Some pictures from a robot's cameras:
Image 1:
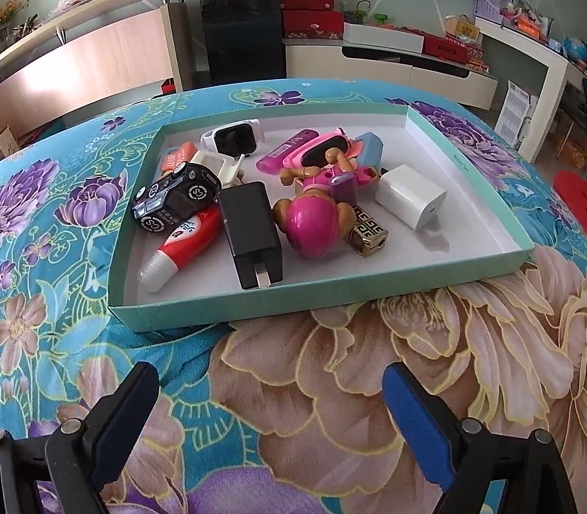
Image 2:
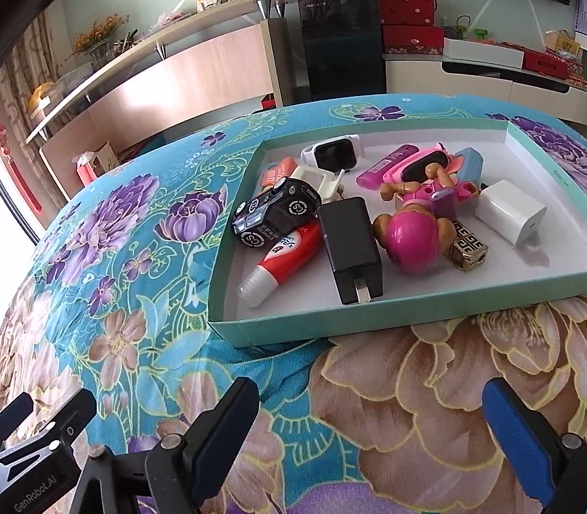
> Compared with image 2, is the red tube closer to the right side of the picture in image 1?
no
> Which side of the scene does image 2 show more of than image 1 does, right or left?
left
